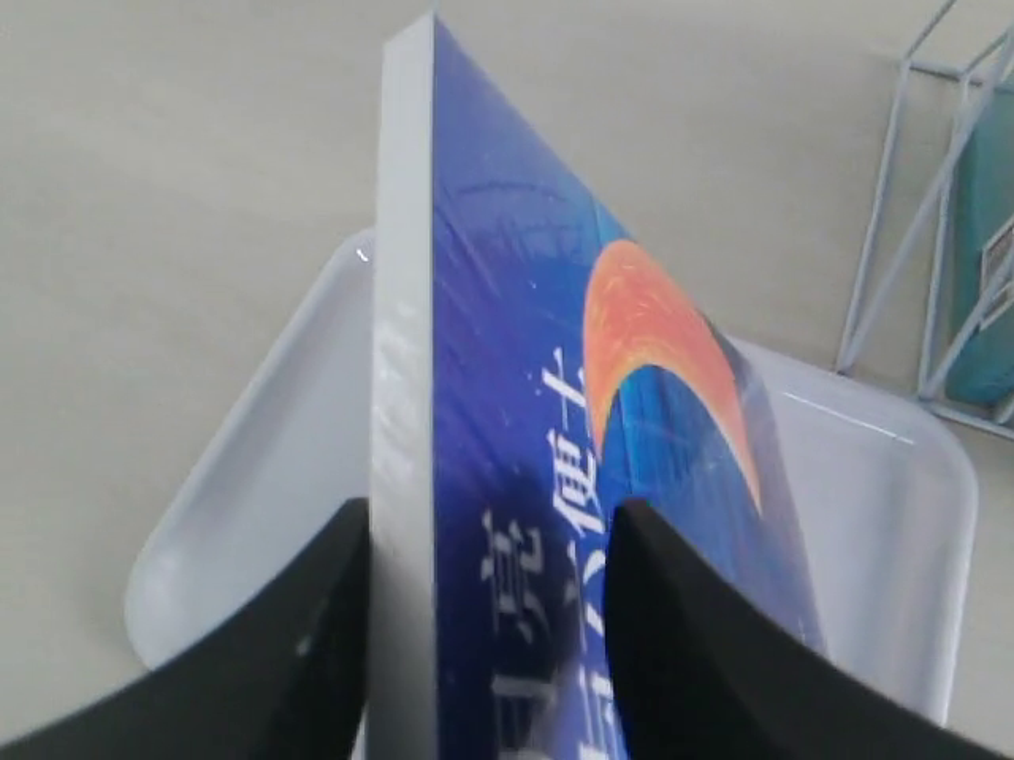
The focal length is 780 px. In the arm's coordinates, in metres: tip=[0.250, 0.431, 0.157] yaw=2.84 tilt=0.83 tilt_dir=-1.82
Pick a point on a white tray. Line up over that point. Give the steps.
White tray: pixel (884, 490)
Spot straight below the gripper: (501, 554)
Error right in the image ≈ 0.135 m
Error up in the image ≈ 0.061 m
Image right, in the arm's axes = (cos(yaw), sin(yaw)) = (cos(2.84), sin(2.84)) = (-0.955, 0.297)
Image up, in the arm's axes = (-sin(yaw), cos(yaw)) = (-0.297, -0.955)
Move = error right × image right + error up × image up = 0.135 × (-0.955, 0.297) + 0.061 × (-0.297, -0.955) = (-0.147, -0.018) m
Goal = tip + move = (0.250, 0.431) + (-0.147, -0.018) = (0.103, 0.413) m
Length of the move = √((-0.147)² + (-0.018)²) = 0.148 m
Lined up before the move (within 0.02 m)? 0.148 ≥ 0.02, so no
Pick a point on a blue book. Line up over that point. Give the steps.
Blue book: pixel (555, 383)
Spot straight below the gripper: (501, 554)
Error right in the image ≈ 0.009 m
Error up in the image ≈ 0.029 m
Image right, in the arm's axes = (cos(yaw), sin(yaw)) = (cos(2.84), sin(2.84)) = (-0.955, 0.297)
Image up, in the arm's axes = (-sin(yaw), cos(yaw)) = (-0.297, -0.955)
Move = error right × image right + error up × image up = 0.009 × (-0.955, 0.297) + 0.029 × (-0.297, -0.955) = (-0.017, -0.025) m
Goal = tip + move = (0.250, 0.431) + (-0.017, -0.025) = (0.233, 0.406) m
Length of the move = √((-0.017)² + (-0.025)²) = 0.030 m
Lined up before the move (within 0.02 m)? 0.030 ≥ 0.02, so no
